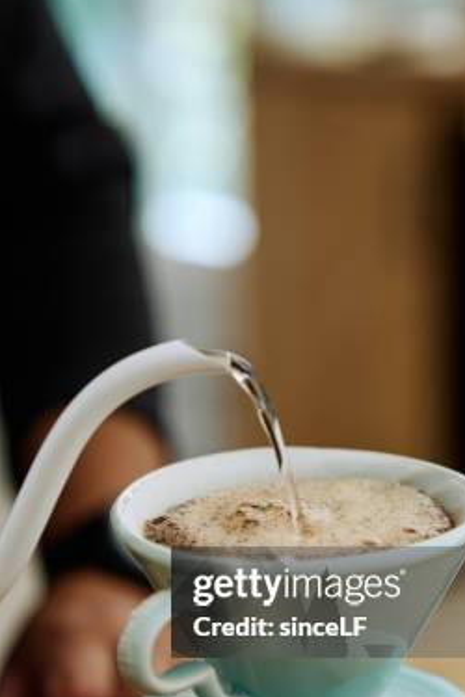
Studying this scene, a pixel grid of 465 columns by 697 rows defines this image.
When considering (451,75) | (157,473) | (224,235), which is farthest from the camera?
(224,235)

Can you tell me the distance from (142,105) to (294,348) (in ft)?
3.71

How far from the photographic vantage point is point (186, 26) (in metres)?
4.25

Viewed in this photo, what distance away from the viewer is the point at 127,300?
4.03ft

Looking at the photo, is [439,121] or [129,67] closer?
[439,121]

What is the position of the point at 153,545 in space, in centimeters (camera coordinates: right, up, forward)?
(-3, -7, 55)

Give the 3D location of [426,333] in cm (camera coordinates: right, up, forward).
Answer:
(40, 3, 333)

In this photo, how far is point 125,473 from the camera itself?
1.03 meters

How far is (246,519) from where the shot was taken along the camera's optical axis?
0.57m

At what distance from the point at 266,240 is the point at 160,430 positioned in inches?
94.2

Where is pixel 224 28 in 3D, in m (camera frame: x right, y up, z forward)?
(-0.02, 0.83, 4.24)

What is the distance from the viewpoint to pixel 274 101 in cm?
344

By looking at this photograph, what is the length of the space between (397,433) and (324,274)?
368 millimetres

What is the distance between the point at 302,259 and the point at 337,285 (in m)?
0.10

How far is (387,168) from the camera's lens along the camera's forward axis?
3317 mm

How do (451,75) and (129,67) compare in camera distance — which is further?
(129,67)

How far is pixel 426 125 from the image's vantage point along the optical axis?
129 inches

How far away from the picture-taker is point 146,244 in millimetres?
4194

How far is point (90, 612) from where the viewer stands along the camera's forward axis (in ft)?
3.11

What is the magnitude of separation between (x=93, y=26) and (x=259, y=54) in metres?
0.89

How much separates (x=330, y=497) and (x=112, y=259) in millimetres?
676

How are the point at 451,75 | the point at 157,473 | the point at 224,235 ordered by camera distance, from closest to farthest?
the point at 157,473 → the point at 451,75 → the point at 224,235

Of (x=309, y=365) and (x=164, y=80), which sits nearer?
(x=309, y=365)
